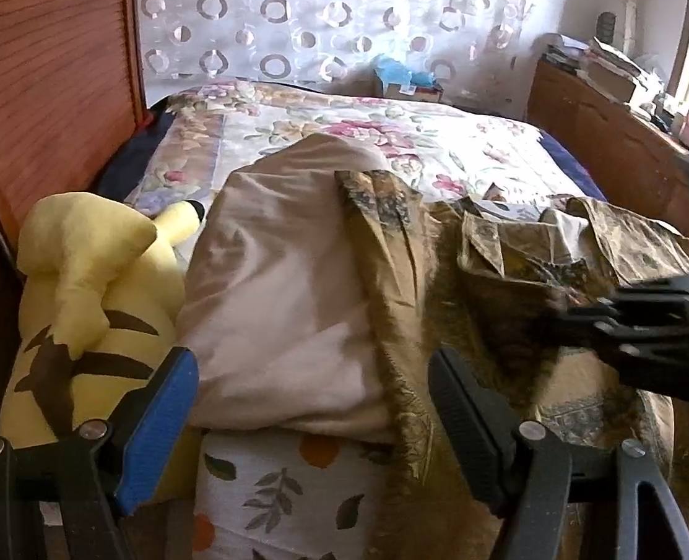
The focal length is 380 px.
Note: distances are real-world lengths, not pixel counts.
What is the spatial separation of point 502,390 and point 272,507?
150 mm

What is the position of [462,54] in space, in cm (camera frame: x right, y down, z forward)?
(66.5, -120.3, 175.4)

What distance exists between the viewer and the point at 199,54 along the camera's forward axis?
1577 mm

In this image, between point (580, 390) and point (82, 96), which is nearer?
point (580, 390)

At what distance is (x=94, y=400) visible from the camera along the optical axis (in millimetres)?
246

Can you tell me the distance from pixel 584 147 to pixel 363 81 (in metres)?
1.22

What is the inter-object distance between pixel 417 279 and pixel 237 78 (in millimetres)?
1876

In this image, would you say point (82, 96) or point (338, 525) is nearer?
point (338, 525)

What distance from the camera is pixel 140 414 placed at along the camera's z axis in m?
0.08

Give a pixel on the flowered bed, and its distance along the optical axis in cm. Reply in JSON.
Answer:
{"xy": [436, 139], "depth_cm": 111.9}

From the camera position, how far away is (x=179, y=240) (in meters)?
0.52

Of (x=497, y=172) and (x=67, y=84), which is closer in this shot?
(x=67, y=84)

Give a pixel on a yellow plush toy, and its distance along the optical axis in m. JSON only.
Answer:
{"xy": [87, 301], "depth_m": 0.283}

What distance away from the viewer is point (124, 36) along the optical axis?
0.74m

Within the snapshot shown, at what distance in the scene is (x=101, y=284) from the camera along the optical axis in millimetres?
304

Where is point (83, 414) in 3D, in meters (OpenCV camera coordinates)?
(-0.200, 0.110, 0.236)

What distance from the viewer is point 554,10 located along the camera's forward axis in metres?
1.56

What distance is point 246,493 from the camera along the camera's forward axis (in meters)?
0.16

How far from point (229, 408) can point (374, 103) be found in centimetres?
130.0
